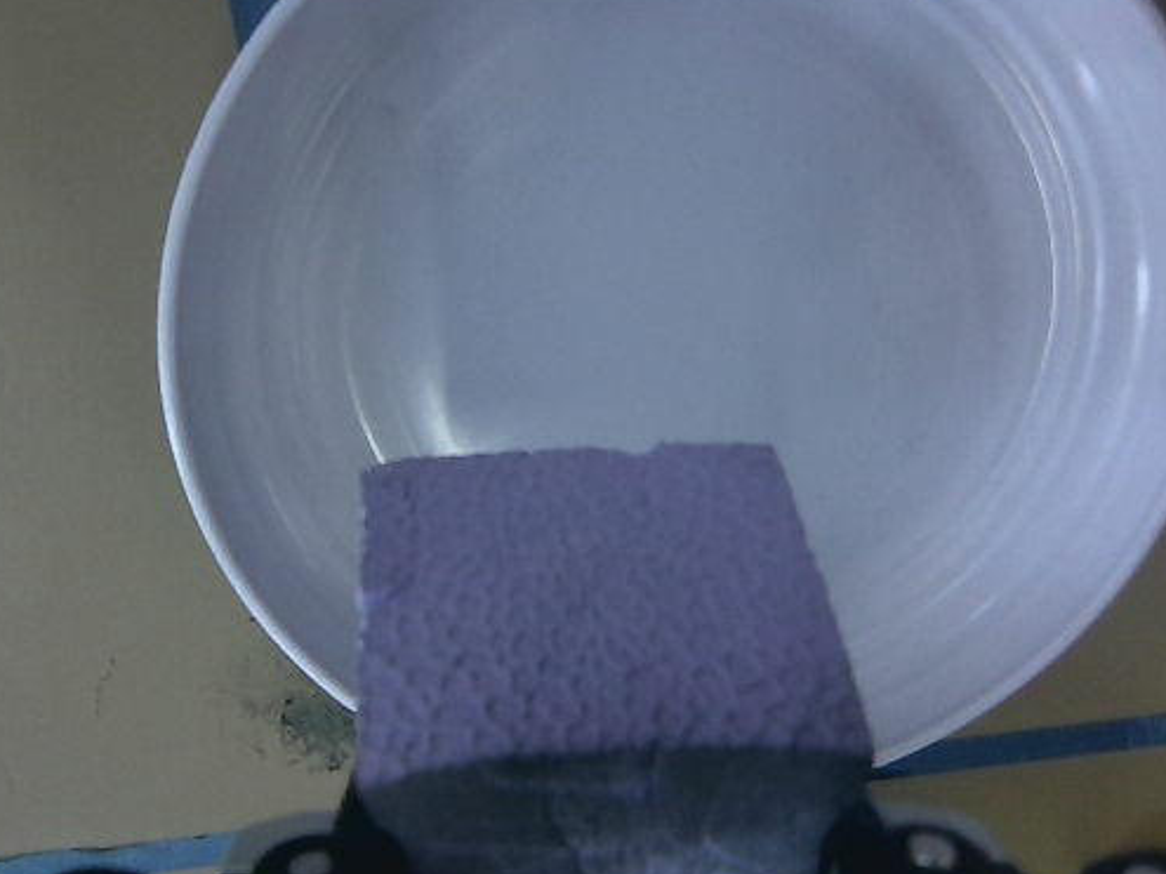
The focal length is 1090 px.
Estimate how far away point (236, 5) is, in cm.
20.8
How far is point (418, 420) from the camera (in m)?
0.232
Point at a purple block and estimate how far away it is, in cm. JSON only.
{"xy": [571, 601], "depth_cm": 11.8}
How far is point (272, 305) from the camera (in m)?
0.214
